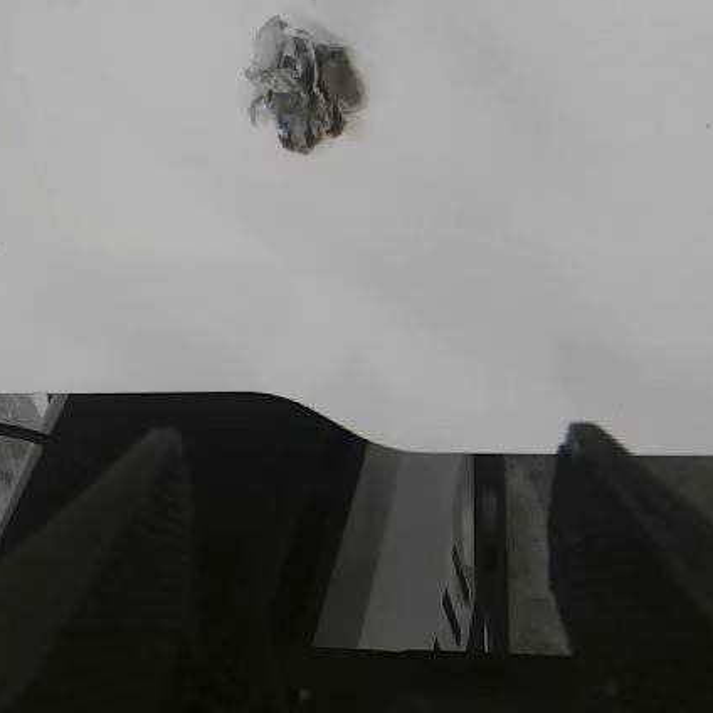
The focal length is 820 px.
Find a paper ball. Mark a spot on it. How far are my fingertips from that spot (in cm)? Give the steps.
Where the fingertips would meet: at (365, 450), depth ≈ 12.1 cm
Paper ball: at (300, 83), depth ≈ 24.7 cm
Ahead = object depth − fingertip depth = 24.7 − 12.1 = 12.6 cm
Right of the fingertips ≈ -2.1 cm
Down from the fingertips ≈ -8.4 cm
Total distance = √(ahead² + right² + down²) = √(12.6² + (-2.1)² + (-8.4)²) = 15.3 cm
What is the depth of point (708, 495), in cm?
105.2
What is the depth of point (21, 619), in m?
0.072
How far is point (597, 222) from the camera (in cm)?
27.1
